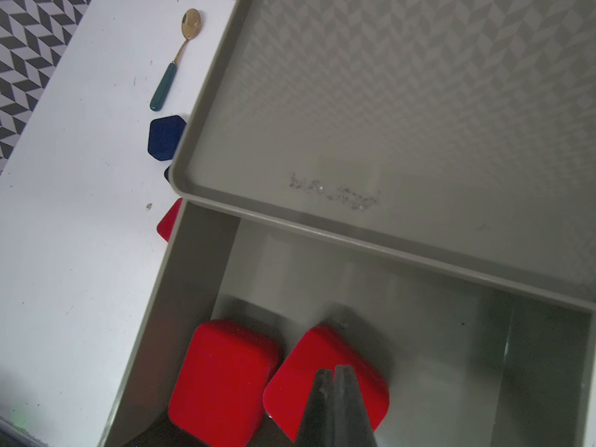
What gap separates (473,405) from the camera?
127mm

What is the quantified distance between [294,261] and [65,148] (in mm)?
523

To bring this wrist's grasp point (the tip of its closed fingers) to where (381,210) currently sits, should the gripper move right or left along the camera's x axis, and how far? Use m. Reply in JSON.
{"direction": "right", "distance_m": 0.024}

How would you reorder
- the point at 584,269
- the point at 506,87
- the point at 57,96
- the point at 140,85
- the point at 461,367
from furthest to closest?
the point at 57,96 > the point at 140,85 > the point at 461,367 > the point at 506,87 > the point at 584,269

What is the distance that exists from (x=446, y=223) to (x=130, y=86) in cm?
56.2

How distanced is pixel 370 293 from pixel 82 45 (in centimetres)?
69.8

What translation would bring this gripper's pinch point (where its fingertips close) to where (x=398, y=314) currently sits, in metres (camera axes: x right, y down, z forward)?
(0.048, -0.003, 0.054)

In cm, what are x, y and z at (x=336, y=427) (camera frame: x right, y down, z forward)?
(1.0, 4.9, 6.1)

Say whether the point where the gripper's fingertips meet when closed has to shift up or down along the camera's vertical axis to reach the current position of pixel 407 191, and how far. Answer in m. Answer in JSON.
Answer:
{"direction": "up", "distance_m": 0.068}

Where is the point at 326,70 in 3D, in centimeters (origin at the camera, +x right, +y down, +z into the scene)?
(1.5, -7.2, 12.9)

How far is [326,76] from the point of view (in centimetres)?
12.8

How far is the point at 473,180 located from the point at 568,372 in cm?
8.3

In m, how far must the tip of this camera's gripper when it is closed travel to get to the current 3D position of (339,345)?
0.054

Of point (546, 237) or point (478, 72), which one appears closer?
point (546, 237)

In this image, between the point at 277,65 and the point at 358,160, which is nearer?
the point at 358,160

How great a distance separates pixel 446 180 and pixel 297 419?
0.459 feet

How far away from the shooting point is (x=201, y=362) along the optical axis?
0.498 feet

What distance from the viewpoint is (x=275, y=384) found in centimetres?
14.1

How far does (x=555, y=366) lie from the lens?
9.6 centimetres

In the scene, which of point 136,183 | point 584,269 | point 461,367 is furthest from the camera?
point 136,183

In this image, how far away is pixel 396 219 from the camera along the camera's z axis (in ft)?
0.343

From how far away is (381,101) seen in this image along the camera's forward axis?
0.387ft

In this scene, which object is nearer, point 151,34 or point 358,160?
point 358,160

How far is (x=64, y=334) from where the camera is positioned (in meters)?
0.381

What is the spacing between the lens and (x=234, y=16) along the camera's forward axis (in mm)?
145

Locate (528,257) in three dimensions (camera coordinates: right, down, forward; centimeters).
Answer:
(9.0, 1.2, 8.9)

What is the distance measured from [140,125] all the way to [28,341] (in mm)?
341
